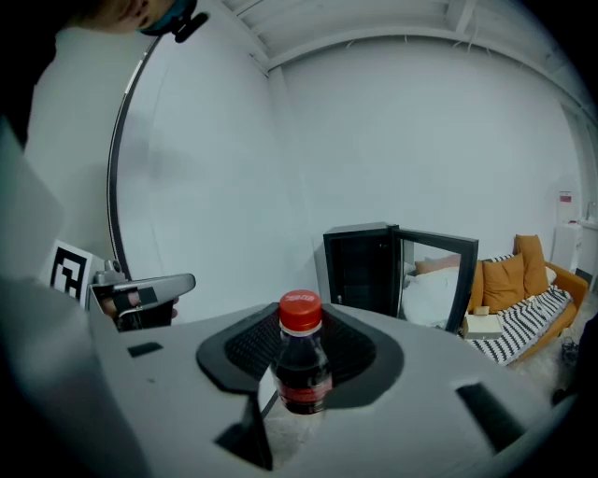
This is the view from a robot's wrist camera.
**Question:** Find which of the spot at pixel <283, 244> and the spot at pixel <173, 296> lies farther from the camera. Answer in a sentence.
**Answer:** Comparing the spot at pixel <173, 296> and the spot at pixel <283, 244>, the more distant object is the spot at pixel <283, 244>.

**Question:** Depth estimate for the spot at pixel <404, 147>, please. (in cm) Answer in a sentence.
**Answer:** The depth of the spot at pixel <404, 147> is 80.4 centimetres.

**Question:** Which sits in front relative to the camera, the spot at pixel <348, 176> or the spot at pixel <266, 289>? Answer in a sentence.
**Answer:** Checking the spot at pixel <348, 176> against the spot at pixel <266, 289>, the one with less depth is the spot at pixel <266, 289>.

**Question:** Estimate the camera's range to the spot at pixel <278, 179>. (in cm) Answer in a sentence.
**Answer:** The camera sees the spot at pixel <278, 179> at a depth of 104.6 centimetres.

**Question:** For the log: distance between the spot at pixel <283, 244> and the spot at pixel <173, 296>, in cm? Answer in a sentence.
**Answer:** Between the spot at pixel <283, 244> and the spot at pixel <173, 296>, the distance is 87.6 centimetres.

**Question:** Find the depth of the spot at pixel <266, 119>. (in cm) Answer in a sentence.
**Answer:** The spot at pixel <266, 119> has a depth from the camera of 96.9 centimetres.

